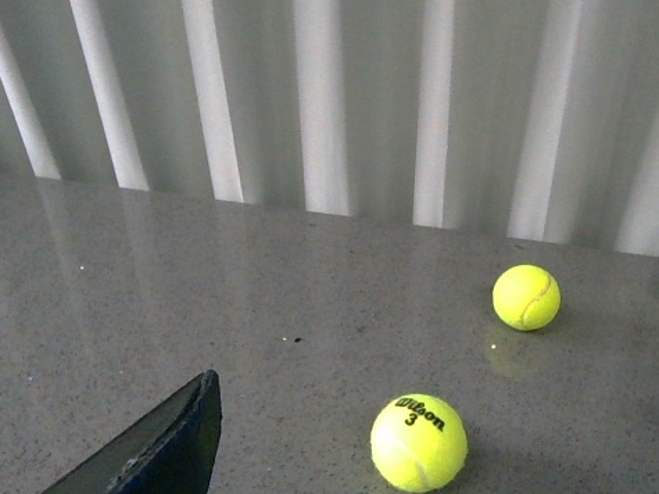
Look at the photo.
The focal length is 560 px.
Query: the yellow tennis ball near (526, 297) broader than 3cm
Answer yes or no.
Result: yes
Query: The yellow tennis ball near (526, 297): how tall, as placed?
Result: In this pose, the height of the yellow tennis ball near (526, 297) is 6.0cm.
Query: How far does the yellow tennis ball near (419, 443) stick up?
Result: The yellow tennis ball near (419, 443) rises 5.7cm from the table.
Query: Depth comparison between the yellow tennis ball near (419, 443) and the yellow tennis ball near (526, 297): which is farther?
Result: Comparing how far the yellow tennis ball near (419, 443) and the yellow tennis ball near (526, 297) are from the camera, the farther is the yellow tennis ball near (526, 297).
